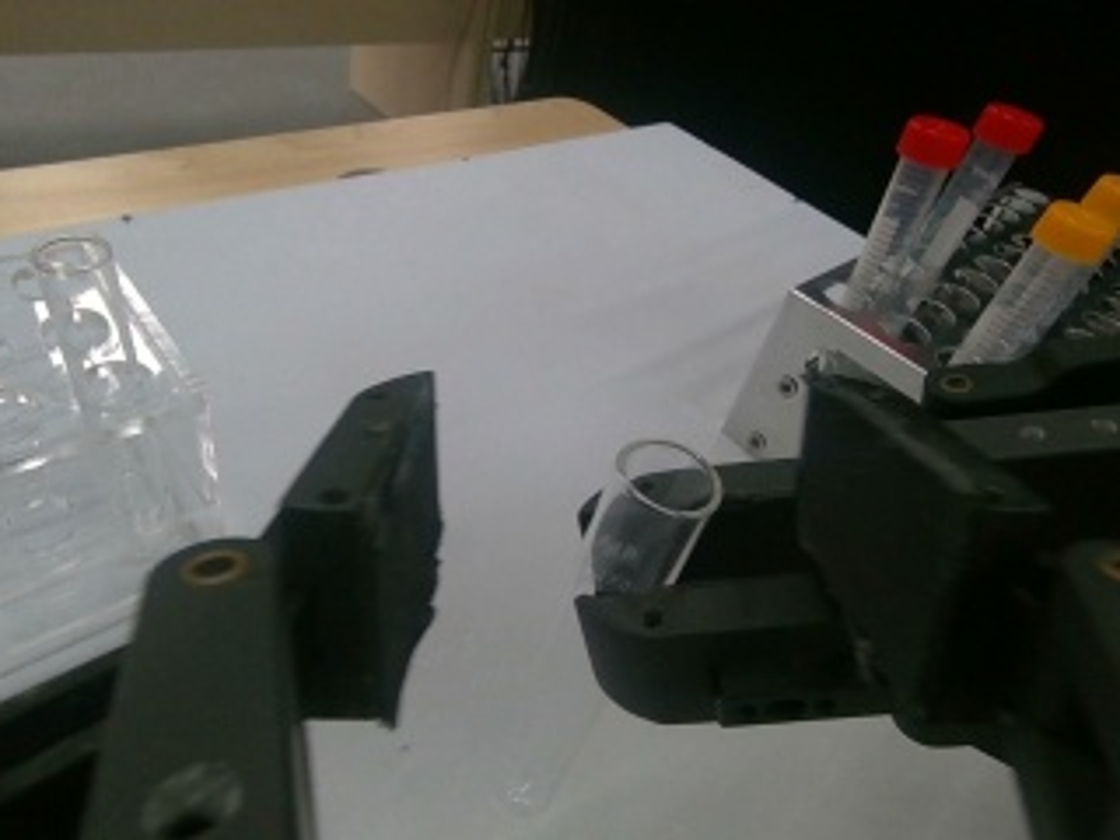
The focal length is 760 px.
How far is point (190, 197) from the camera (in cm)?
41.5
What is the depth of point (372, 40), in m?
1.59
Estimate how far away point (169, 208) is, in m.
0.37
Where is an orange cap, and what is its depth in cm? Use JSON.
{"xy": [1076, 232], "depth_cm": 23.2}
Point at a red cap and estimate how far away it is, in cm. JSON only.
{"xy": [936, 138], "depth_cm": 25.4}
